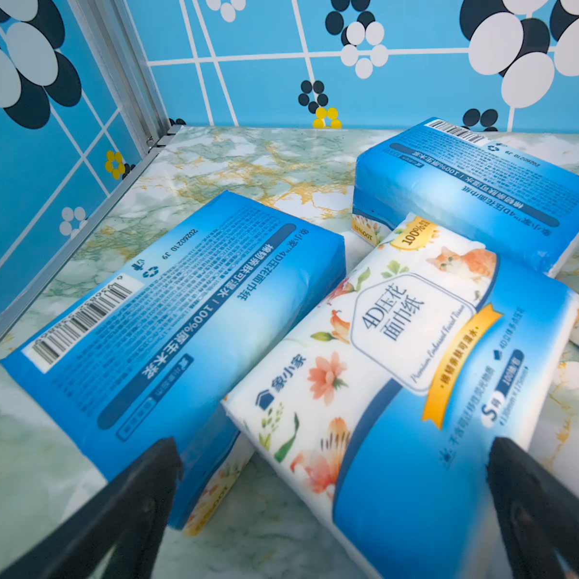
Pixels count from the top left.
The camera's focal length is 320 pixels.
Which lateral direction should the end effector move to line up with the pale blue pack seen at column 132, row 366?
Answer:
left
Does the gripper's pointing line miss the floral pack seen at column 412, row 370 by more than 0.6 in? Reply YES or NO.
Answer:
YES
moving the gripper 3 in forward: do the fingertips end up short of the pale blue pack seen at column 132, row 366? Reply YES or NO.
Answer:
NO
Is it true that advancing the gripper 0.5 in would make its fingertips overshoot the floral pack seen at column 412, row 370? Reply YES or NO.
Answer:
NO
